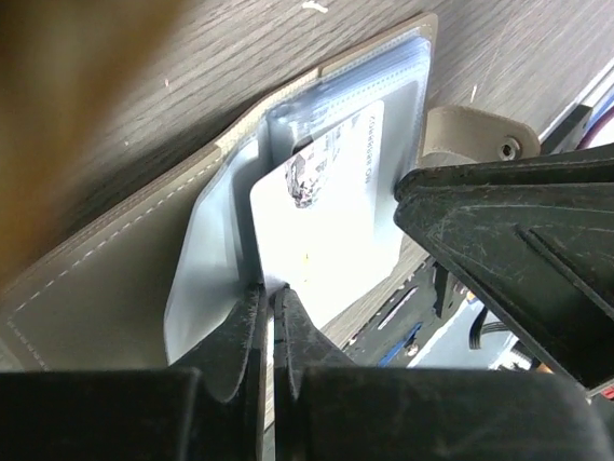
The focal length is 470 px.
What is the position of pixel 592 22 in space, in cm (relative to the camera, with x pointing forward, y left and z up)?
(30.5, -17.9, 13.1)

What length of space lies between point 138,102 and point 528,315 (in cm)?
13.3

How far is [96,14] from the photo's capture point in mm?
82

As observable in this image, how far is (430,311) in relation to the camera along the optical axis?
32.8 centimetres

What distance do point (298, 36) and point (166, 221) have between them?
0.194ft

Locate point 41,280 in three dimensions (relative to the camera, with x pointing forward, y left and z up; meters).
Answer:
(0.096, 0.057, -0.011)

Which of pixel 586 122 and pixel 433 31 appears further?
pixel 586 122

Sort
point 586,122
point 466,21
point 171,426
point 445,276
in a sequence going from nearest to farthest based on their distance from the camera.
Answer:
point 171,426
point 466,21
point 445,276
point 586,122

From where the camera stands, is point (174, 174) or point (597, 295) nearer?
point (174, 174)

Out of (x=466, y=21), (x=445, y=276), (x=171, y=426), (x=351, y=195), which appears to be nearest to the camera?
(x=171, y=426)

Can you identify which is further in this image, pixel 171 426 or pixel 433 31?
pixel 433 31

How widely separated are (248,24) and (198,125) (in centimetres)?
2.6

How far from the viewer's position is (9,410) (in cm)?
3.0

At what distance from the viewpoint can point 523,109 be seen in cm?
28.5

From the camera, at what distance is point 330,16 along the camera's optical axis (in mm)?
128

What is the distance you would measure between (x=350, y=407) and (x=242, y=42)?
9.8 cm

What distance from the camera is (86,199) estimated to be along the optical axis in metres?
0.097

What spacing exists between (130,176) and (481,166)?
0.116m

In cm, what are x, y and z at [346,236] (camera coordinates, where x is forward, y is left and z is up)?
(16.5, -1.4, -0.2)

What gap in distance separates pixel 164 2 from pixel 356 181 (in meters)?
0.081

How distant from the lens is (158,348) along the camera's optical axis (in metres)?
0.133

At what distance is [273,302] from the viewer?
0.437 feet

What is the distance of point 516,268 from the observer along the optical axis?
148 millimetres
